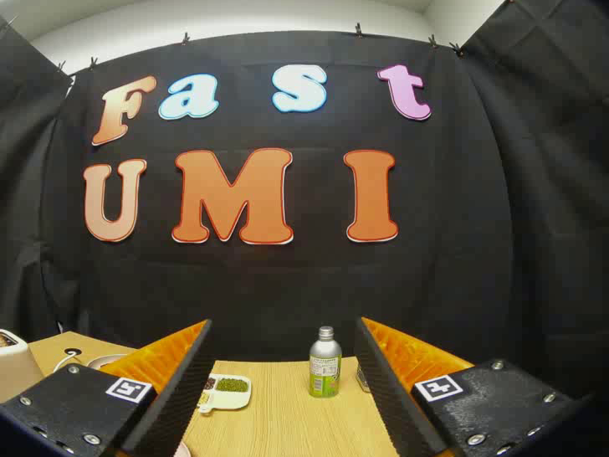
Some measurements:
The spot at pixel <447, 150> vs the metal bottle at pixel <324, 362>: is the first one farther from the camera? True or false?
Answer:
True.
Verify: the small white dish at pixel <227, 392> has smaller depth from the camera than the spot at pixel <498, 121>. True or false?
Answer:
True.
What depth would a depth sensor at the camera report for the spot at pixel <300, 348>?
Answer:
Approx. 80.4 cm.
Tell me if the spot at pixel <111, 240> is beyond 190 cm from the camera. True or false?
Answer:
False.
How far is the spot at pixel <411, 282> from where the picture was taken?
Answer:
Approx. 82.6 cm.
